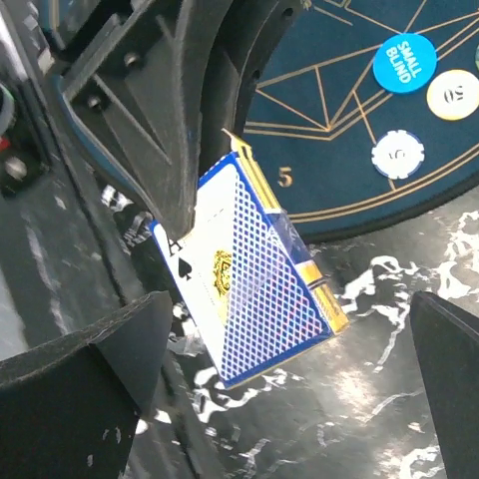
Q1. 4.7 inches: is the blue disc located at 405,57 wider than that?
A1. nope

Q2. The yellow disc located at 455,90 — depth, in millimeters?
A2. Roughly 336 millimeters from the viewpoint.

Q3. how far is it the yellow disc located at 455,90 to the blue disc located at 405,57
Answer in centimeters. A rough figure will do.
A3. 5 centimeters

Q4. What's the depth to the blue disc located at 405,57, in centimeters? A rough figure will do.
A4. The camera is 35 centimeters from the blue disc located at 405,57.

